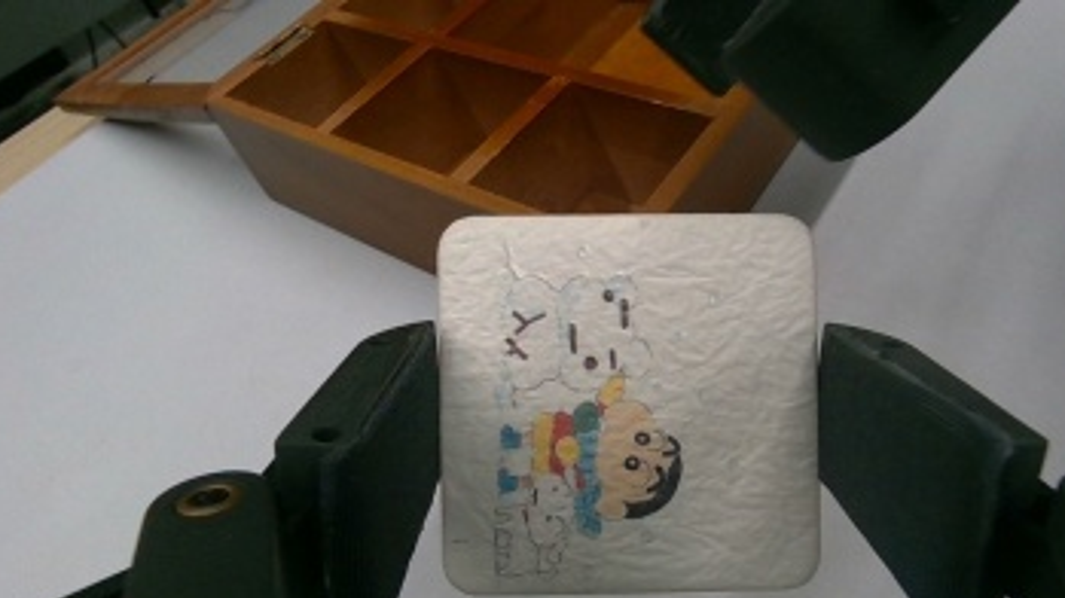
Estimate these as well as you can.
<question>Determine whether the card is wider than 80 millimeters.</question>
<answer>no</answer>
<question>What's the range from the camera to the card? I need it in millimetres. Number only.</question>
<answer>92</answer>
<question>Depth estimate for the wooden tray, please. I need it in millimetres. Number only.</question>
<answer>259</answer>
